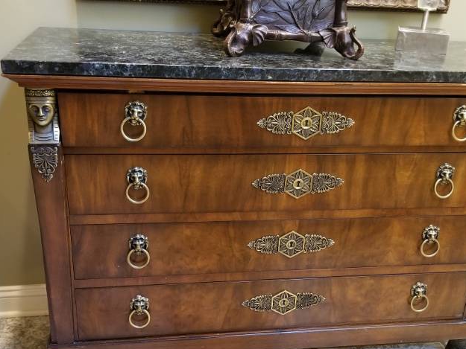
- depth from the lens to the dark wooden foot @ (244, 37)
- 7.1 ft or so.
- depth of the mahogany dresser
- 7.3 ft or so.
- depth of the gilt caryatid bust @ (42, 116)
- 6.6 ft or so.
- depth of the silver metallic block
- 7.8 ft or so.
